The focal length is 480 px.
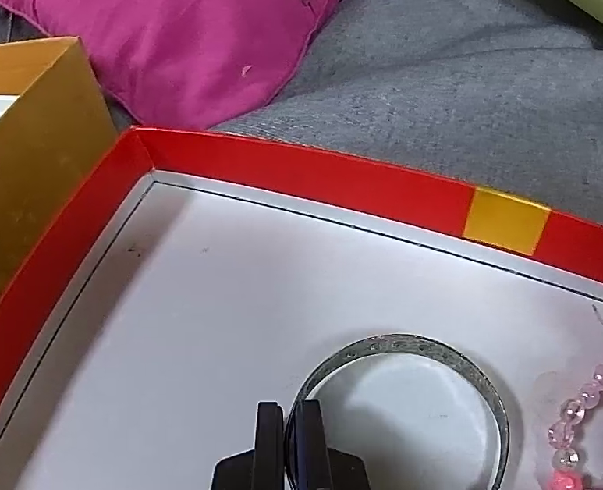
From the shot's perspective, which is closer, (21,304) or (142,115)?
(21,304)

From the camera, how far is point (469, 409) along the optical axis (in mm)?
126

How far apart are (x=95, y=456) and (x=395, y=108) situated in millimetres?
184

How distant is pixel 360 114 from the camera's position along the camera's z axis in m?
0.206

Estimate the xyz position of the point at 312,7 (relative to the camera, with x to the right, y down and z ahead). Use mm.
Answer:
(8, -140, 257)

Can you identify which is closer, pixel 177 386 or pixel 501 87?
pixel 177 386

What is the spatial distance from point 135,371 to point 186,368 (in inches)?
0.69

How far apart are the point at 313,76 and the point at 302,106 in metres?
0.050

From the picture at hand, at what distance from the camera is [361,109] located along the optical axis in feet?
0.677

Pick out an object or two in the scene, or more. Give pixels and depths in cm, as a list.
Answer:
- red-walled white tray (507, 221): 14.2 cm

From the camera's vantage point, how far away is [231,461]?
0.094 m

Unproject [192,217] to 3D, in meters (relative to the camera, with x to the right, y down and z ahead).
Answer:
(-0.041, -0.011, 0.178)

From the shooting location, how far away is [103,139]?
20.7 cm

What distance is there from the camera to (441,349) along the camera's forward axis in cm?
13.7

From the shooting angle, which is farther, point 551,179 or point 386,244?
point 551,179

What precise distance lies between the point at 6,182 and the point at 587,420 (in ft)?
0.702

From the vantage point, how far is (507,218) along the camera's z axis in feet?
0.463

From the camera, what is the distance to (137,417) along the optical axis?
0.133 m
